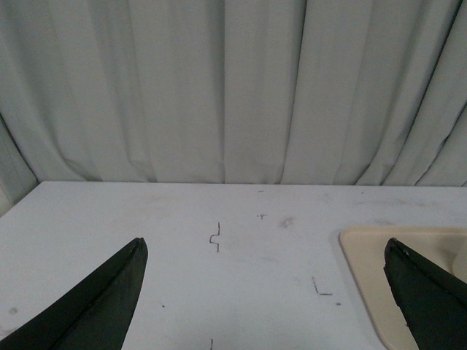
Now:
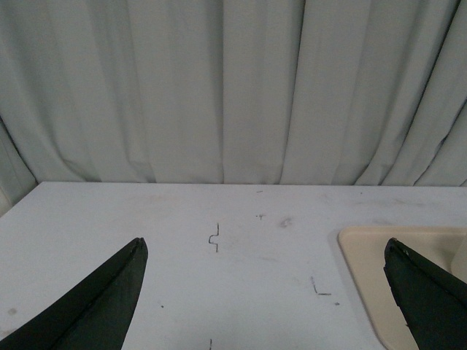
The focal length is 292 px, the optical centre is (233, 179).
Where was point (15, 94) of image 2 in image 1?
[16, 93]
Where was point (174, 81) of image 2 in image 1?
[175, 80]
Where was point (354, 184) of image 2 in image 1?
[355, 183]
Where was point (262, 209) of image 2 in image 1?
[263, 209]
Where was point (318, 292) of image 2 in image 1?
[319, 291]
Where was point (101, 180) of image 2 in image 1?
[101, 179]
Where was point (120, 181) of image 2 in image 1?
[120, 180]
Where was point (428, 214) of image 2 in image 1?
[430, 214]
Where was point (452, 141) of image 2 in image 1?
[453, 141]
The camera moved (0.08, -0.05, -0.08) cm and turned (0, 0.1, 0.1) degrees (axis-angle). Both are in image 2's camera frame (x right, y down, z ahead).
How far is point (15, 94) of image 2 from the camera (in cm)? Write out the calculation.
In image 1: (16, 93)
Lens distortion: small
Corrected for the turn = (16, 93) rotated by (0, -0.1, -0.1) degrees = (15, 93)
Disparity in y = 93 - 94 = -1 px, too small to triangulate
Depth ≈ 49.4 cm
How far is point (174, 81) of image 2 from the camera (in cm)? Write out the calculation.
In image 1: (175, 80)
Lens distortion: small
Corrected for the turn = (175, 80) rotated by (0, -0.1, -0.1) degrees = (174, 80)
Disparity in y = 80 - 81 = -1 px, too small to triangulate
Depth ≈ 47.7 cm
